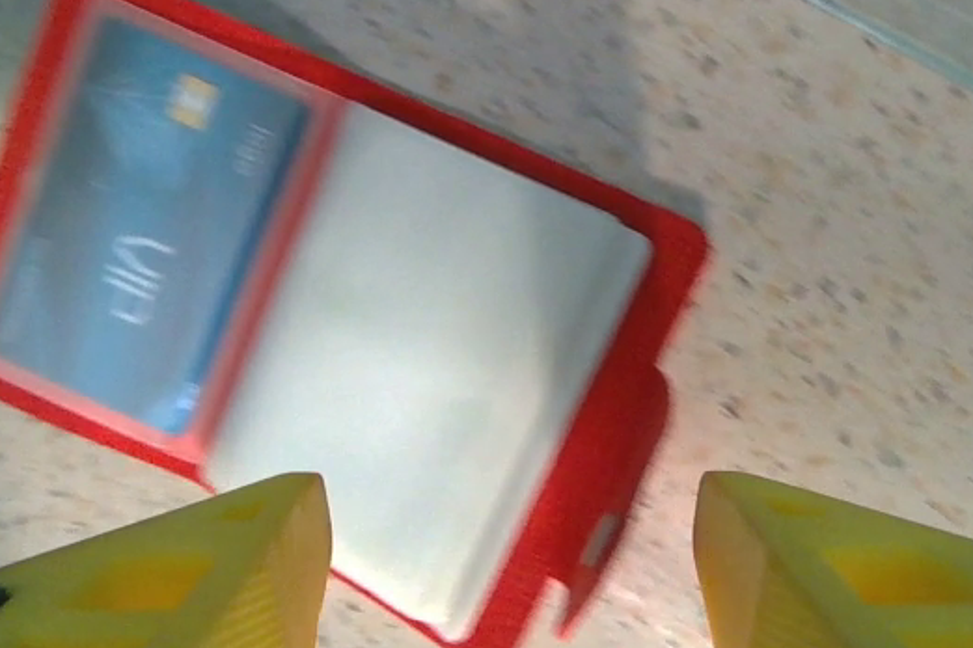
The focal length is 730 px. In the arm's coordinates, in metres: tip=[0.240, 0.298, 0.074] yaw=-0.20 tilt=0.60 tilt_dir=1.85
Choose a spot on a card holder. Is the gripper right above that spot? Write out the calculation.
Card holder: at (461, 308)
Spot straight below the gripper: (595, 427)
Gap right in the picture ≈ -0.030 m
Gap up in the picture ≈ 0.024 m
Picture right, in the arm's axes = (cos(yaw), sin(yaw)) = (cos(-0.20), sin(-0.20)) = (0.980, -0.199)
Picture up, in the arm's axes = (-sin(yaw), cos(yaw)) = (0.199, 0.980)
Move = gap right * picture right + gap up * picture up = -0.030 * (0.980, -0.199) + 0.024 * (0.199, 0.980) = (-0.025, 0.029) m
Goal = tip + move = (0.240, 0.298) + (-0.025, 0.029) = (0.215, 0.327) m
Distance to move = sqrt((-0.025)^2 + 0.029^2) = 0.038 m
Lined up (within 0.02 m)? 0.038 >= 0.02, so no
